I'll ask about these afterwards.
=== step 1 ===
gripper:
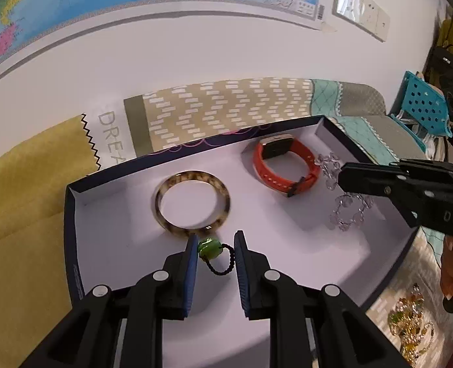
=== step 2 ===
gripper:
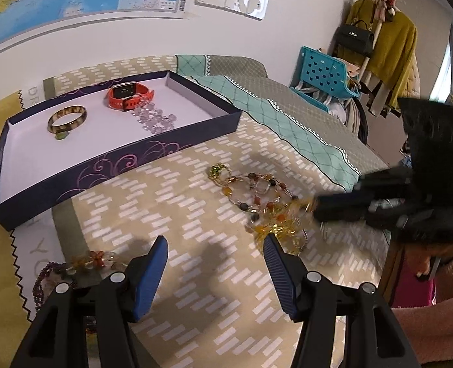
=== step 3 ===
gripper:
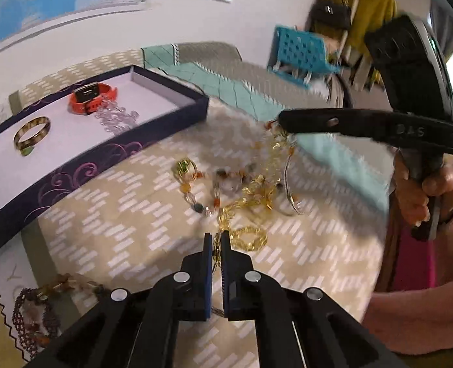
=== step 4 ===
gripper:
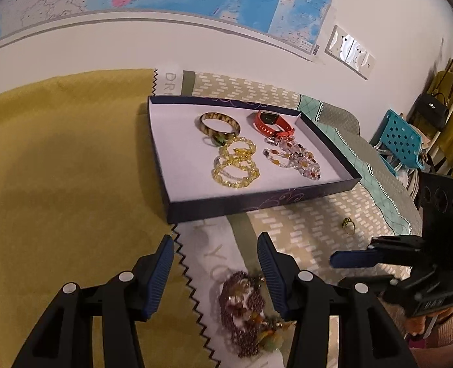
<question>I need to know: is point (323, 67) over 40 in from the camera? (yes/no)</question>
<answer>No.</answer>
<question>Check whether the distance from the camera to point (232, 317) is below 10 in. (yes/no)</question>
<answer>Yes.</answer>
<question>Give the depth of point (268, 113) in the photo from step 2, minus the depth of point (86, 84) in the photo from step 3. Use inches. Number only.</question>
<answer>4.4</answer>
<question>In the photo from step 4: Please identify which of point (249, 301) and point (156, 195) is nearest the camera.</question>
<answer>point (249, 301)</answer>
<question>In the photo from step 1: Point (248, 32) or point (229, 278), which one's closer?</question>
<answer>point (229, 278)</answer>
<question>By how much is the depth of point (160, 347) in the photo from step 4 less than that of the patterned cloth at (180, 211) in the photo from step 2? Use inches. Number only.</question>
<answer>2.7</answer>
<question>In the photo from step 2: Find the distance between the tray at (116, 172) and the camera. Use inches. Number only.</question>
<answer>6.5</answer>
